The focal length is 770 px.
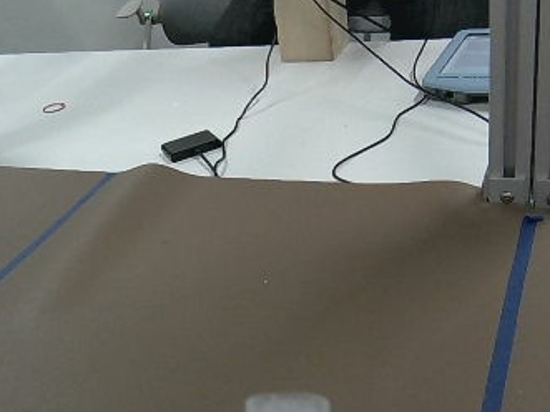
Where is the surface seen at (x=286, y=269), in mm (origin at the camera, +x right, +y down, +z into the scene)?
(8, 48, 576)

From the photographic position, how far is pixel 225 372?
483mm

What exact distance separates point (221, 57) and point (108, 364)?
960mm

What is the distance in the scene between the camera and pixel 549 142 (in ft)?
1.866

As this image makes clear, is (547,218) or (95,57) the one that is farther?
(95,57)

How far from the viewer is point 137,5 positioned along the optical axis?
2.490 m

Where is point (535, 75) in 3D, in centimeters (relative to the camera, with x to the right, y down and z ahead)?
(18.0, -9.0, 55.0)

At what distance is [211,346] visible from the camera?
0.508m

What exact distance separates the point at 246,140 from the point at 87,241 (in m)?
0.440

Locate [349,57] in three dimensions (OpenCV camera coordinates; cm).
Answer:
(12.2, -24.5, 128.4)

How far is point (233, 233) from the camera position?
2.078 ft

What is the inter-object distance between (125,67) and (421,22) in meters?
0.552

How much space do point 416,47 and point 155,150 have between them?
1.577ft

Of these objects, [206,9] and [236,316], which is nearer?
[236,316]

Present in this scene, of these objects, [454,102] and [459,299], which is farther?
[454,102]

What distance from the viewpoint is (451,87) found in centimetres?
105.4

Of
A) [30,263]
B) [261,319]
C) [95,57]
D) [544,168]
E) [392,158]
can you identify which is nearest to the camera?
[261,319]

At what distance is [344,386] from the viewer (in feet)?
1.505

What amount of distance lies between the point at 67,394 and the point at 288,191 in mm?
281

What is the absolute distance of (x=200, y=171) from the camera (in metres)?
0.991

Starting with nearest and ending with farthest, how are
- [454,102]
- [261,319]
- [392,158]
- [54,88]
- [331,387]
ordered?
[331,387] < [261,319] < [392,158] < [454,102] < [54,88]

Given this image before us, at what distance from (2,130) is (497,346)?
984mm

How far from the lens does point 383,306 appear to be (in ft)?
1.708
